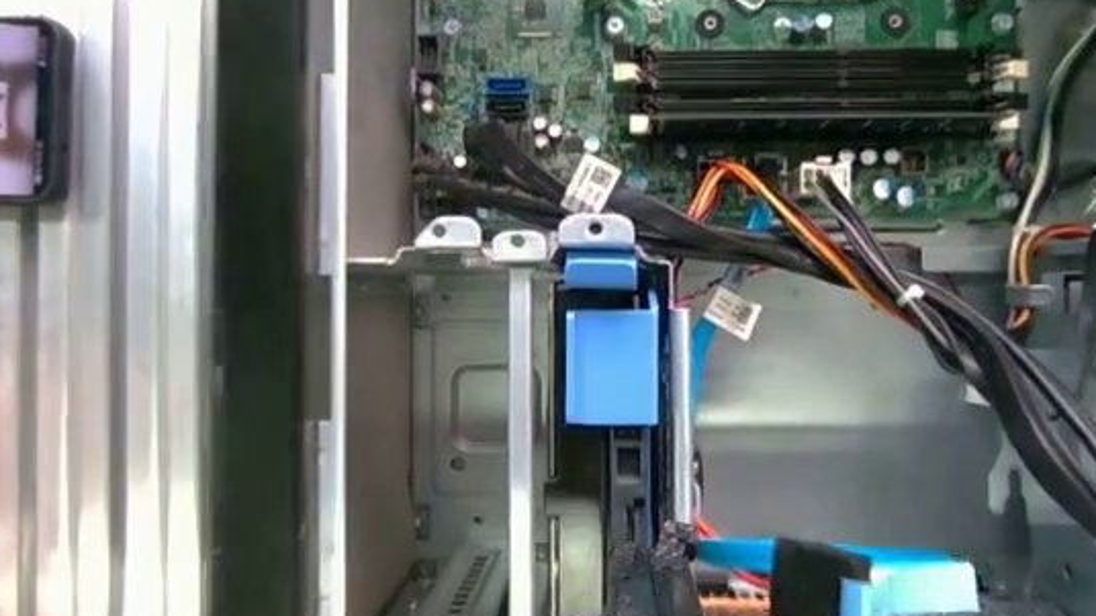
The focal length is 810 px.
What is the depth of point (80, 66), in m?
0.351
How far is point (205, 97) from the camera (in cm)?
35.0
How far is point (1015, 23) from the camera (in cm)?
32.5
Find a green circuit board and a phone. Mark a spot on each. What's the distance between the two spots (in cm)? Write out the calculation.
Green circuit board: at (506, 7), depth ~ 32.9 cm
Phone: at (7, 62), depth ~ 33.8 cm
Offset across the image ~ 21.3 cm
Depth offset = 33.8 - 32.9 = 0.9 cm
Distance = sqrt(offset across the image**2 + depth offset**2) = sqrt(21.3**2 + 0.9**2) = 21.3 cm
